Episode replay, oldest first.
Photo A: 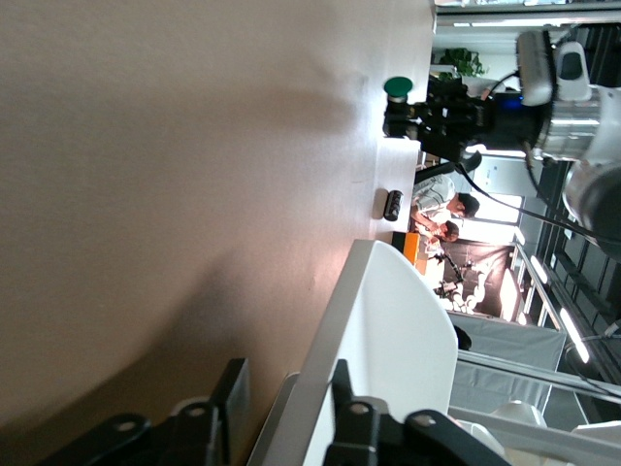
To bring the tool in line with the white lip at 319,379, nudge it right.
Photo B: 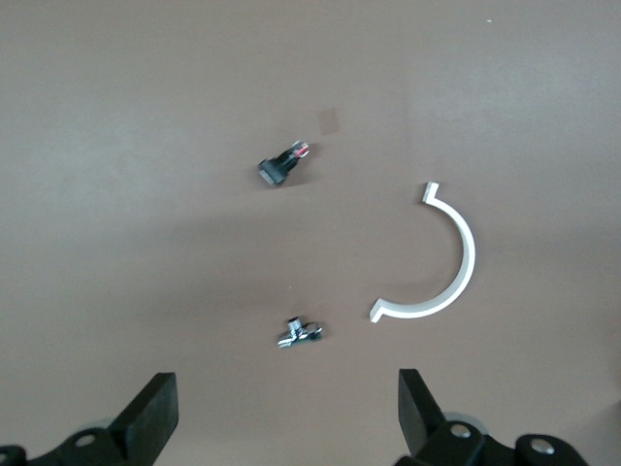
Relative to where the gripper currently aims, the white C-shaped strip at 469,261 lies 21 cm right and 0 cm up.
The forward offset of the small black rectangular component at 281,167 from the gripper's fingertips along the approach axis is 29 cm.
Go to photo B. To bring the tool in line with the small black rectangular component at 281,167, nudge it left.
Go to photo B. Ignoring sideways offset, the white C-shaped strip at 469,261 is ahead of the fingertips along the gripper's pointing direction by 31 cm.
